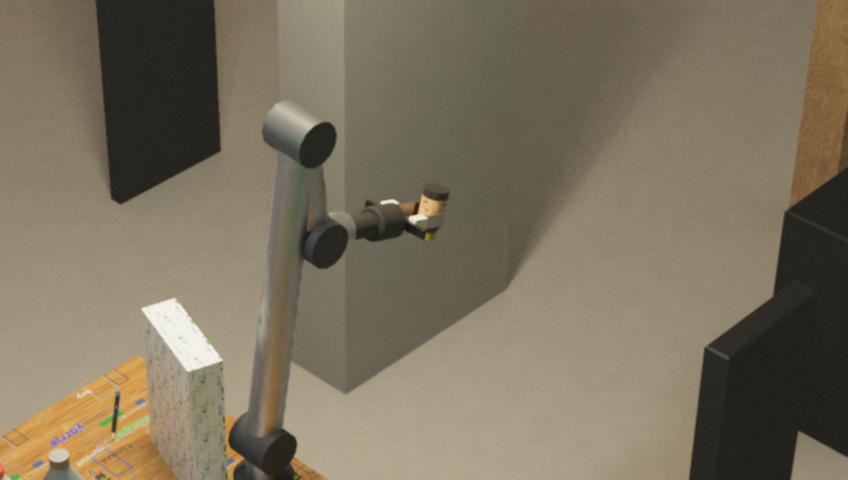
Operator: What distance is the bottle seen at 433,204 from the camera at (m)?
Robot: ~3.64 metres.
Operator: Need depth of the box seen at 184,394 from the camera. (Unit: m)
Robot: ~3.51 metres.
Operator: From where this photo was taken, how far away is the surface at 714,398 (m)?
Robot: ~4.03 metres.
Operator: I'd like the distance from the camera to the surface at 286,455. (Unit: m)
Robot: ~3.59 metres.
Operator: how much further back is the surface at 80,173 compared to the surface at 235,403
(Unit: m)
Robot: ~0.73 metres.
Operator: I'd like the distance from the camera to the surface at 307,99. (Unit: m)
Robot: ~4.55 metres.
